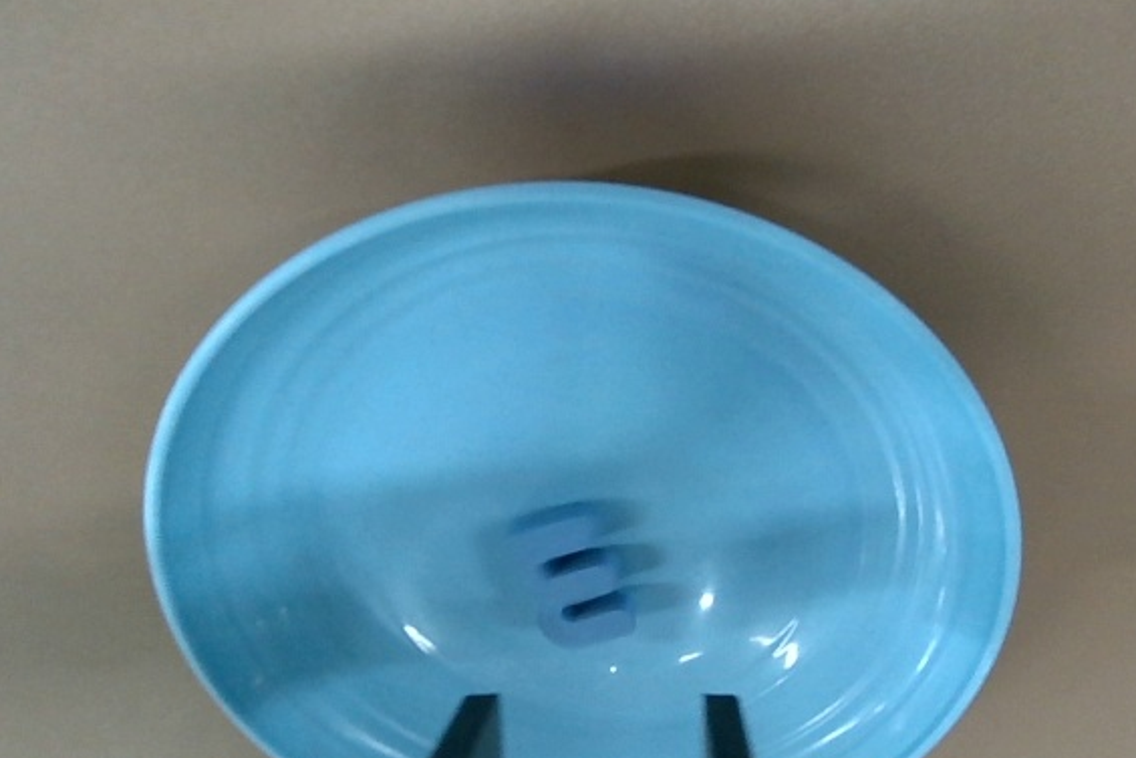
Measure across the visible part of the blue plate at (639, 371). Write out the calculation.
Physical span ≈ 18.8 cm
Edge pixels: (146, 526), (1018, 526)
Span in the image = 1018 - 146 = 872 px
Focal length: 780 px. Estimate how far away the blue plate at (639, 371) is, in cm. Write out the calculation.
Distance = focal length × physical span / span in the image = 780 × 18.8 / 872 = 16.8 cm
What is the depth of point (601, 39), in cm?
14.6
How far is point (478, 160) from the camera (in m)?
0.157
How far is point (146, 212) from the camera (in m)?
0.162
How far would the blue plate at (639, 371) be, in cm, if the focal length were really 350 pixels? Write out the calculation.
Distance = focal length × physical span / span in the image = 350 × 18.8 / 872 = 7.5 cm
